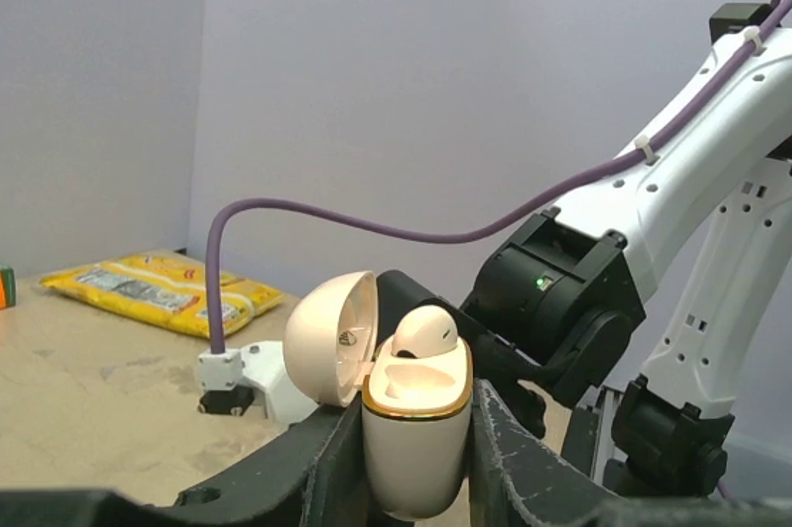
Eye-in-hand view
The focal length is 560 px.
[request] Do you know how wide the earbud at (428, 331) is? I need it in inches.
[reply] 0.6 inches
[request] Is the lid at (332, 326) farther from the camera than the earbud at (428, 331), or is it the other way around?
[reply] The earbud
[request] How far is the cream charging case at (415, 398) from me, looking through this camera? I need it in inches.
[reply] 4.3 inches
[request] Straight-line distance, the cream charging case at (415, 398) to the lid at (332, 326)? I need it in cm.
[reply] 2.1 centimetres
